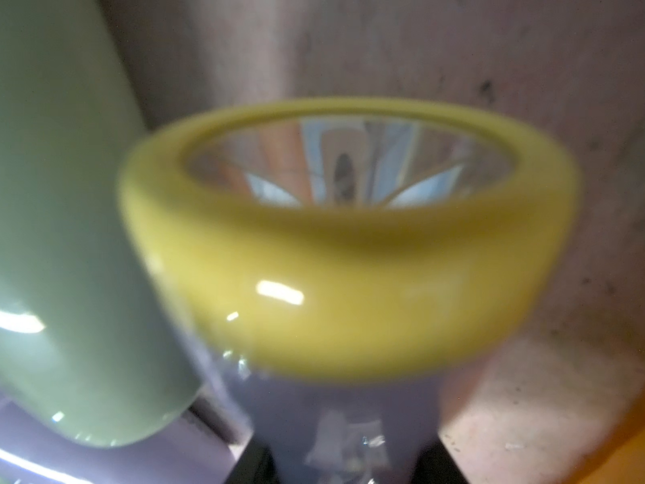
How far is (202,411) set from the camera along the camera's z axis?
0.12 metres

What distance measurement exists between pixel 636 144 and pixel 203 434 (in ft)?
0.51

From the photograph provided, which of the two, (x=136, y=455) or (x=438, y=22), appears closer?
(x=438, y=22)

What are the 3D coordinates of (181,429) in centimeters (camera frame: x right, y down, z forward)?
(-5.3, 6.6, 10.3)

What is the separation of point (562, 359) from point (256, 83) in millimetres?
101

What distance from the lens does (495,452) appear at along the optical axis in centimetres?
9.8

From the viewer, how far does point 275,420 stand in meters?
0.06

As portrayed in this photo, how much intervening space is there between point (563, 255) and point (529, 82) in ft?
0.12

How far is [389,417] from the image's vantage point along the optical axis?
0.06 m

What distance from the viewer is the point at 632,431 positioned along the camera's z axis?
0.08 meters

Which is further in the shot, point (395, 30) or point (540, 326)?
point (540, 326)

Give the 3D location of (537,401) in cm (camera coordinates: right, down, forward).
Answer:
(6.8, 4.7, 8.1)

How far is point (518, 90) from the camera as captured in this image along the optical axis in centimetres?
4.6

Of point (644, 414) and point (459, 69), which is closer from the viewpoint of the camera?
point (459, 69)

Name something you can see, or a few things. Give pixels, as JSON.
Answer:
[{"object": "lilac flashlight", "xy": [345, 272]}]

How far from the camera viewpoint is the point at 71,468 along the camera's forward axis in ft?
0.27

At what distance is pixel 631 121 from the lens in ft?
0.15
